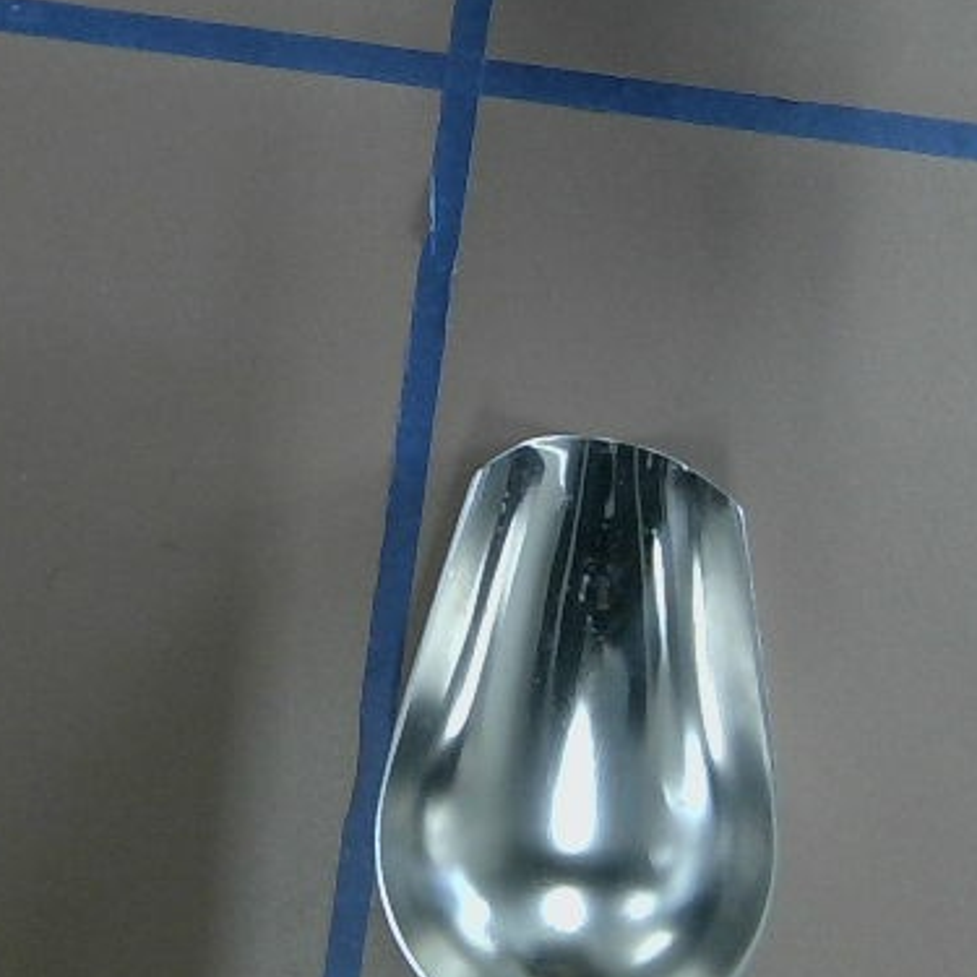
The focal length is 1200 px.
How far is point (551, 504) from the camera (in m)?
0.323
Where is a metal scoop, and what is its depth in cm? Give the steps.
Position in the image: (579, 764)
Edges: (394, 741), (769, 741)
Apparent span = 769 − 394 = 375 px
True span ≈ 9.8 cm
Depth = focal length × true span / apparent span = 1200 × 9.8 / 375 = 31.4 cm
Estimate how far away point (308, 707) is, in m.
0.331
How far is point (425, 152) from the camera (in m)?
0.331
